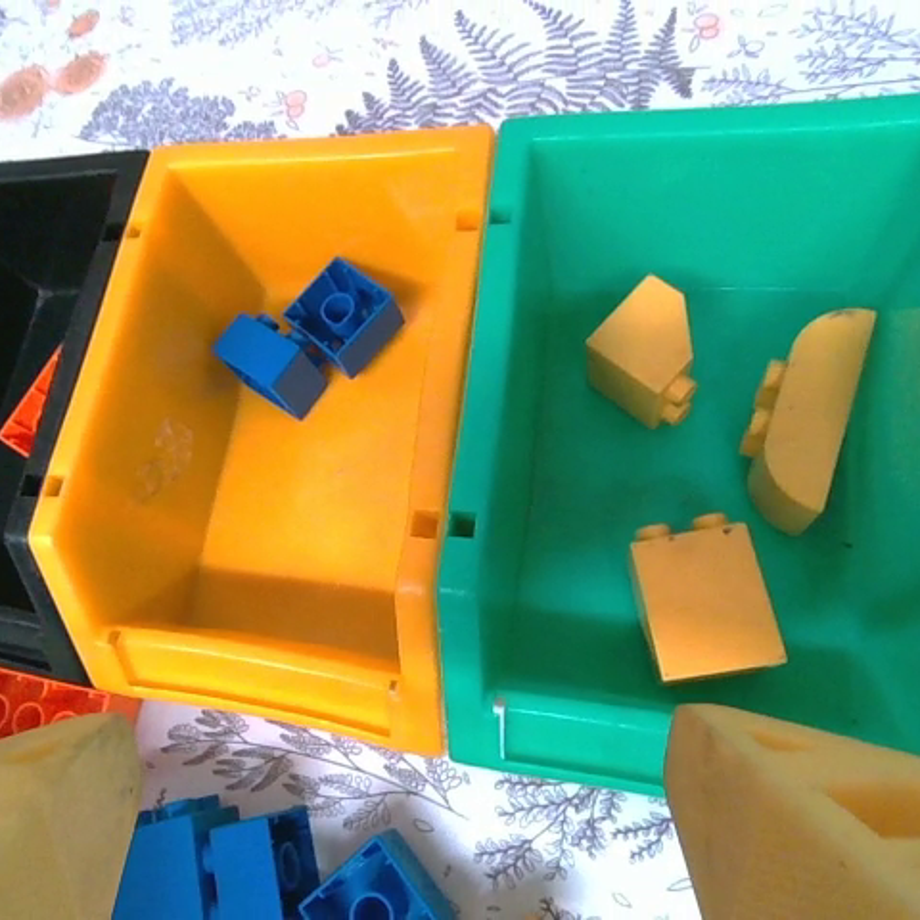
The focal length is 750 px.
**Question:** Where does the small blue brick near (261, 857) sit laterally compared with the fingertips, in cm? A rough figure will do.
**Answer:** Roughly 4 cm to the left.

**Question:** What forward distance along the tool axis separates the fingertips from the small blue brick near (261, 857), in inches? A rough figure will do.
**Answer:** Estimated 3 in.

